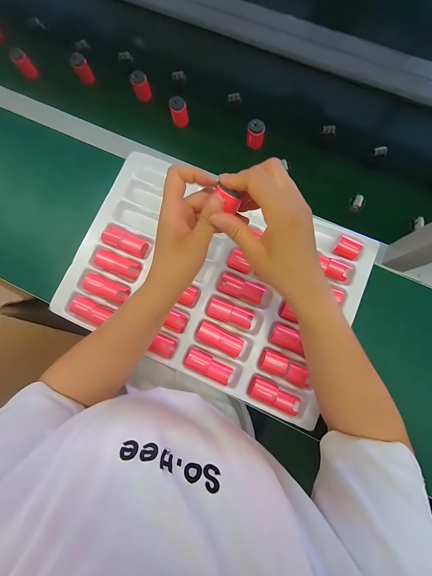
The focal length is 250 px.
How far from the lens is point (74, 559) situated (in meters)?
0.156

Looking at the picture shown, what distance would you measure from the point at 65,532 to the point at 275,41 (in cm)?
82.5

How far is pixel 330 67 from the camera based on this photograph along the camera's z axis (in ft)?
1.801

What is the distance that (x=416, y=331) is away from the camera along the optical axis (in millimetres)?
558

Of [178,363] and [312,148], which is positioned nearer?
[178,363]

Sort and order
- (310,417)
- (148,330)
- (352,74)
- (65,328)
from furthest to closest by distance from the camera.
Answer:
(352,74), (65,328), (310,417), (148,330)

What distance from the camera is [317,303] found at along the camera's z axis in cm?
24.7

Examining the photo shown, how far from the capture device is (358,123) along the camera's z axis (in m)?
0.546

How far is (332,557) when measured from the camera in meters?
0.198

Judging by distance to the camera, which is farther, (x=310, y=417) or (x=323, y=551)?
(x=310, y=417)

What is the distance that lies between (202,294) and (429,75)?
1.948 ft

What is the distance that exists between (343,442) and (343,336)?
129 mm

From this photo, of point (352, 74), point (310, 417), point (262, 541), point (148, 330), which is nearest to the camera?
point (262, 541)

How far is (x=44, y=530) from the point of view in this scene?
159mm

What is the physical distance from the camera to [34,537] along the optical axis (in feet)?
0.509

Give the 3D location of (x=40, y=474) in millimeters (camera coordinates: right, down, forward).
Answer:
(-132, 140, 190)

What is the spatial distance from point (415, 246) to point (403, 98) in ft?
1.234

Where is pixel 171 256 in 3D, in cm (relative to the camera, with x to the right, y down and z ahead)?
(-4.5, -3.2, 25.6)

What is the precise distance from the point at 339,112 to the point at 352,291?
16.70 inches

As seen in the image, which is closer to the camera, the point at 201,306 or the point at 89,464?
the point at 89,464

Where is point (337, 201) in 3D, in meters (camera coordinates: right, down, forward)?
(0.280, -0.199, 0.585)

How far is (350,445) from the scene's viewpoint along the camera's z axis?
28.4cm

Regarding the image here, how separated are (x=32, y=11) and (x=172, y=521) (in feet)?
4.394
